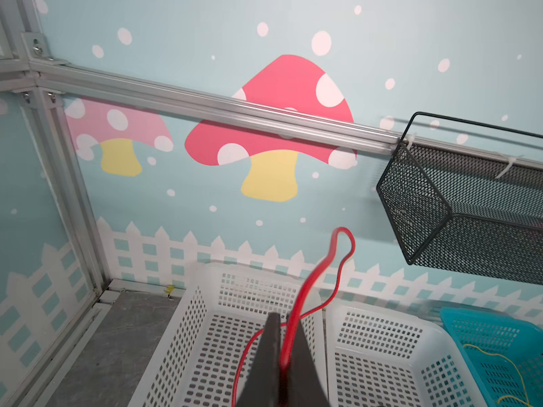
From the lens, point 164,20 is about 31 centimetres away.
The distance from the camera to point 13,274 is 37 centimetres.
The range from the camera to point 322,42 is 31 centimetres.
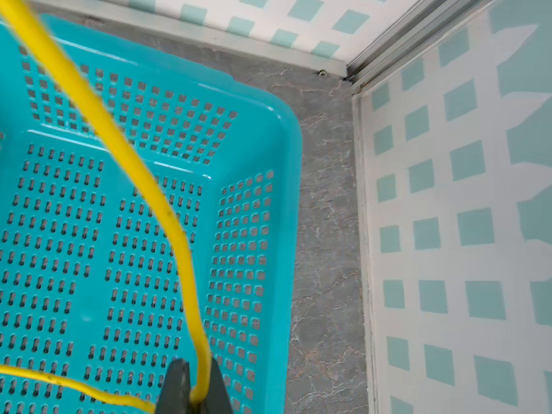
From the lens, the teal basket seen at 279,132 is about 27 centimetres away.
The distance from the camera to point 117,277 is 27 centimetres.
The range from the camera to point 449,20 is 41 centimetres.
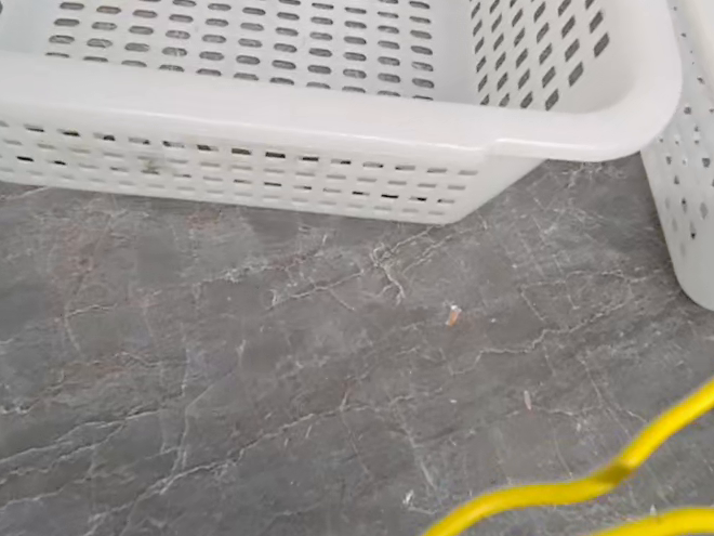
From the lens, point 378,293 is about 28 centimetres away.
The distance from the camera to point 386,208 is 27 centimetres.
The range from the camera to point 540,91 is 25 centimetres.
